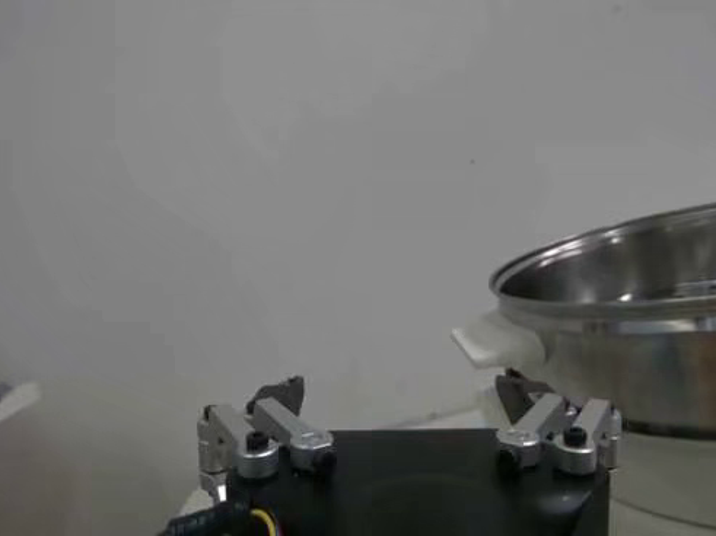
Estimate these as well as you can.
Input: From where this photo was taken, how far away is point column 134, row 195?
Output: I'd say 61.9 cm.
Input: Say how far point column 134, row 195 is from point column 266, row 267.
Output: 18.8 cm
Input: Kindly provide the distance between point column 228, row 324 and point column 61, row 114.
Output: ~33.1 cm
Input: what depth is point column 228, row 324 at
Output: I'd say 64.3 cm.
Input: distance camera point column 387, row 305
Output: It's about 64.0 cm away.
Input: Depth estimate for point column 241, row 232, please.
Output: 62.6 cm from the camera.
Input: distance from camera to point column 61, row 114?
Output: I'd estimate 60.5 cm.
